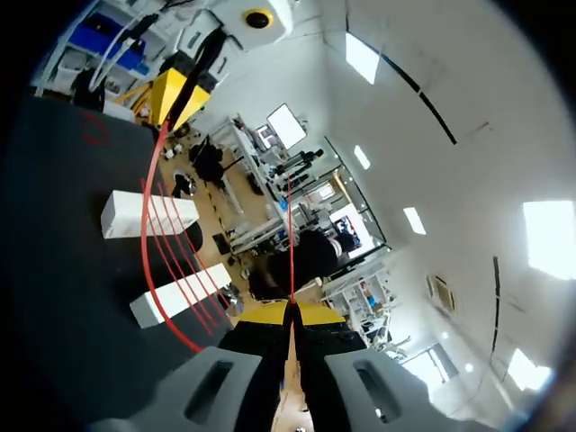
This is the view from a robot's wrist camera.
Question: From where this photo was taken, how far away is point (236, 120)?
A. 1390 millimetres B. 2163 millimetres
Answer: B.

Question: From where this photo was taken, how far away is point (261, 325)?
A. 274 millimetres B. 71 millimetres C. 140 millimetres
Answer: B.

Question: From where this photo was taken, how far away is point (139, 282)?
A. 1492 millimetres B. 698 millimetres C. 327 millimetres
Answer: C.

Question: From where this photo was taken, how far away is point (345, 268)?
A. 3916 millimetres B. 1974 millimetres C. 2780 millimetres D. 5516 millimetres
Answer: D.

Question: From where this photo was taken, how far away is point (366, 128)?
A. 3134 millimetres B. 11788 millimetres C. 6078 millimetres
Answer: A.

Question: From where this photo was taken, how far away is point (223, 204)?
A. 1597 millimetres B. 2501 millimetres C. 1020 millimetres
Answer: B.

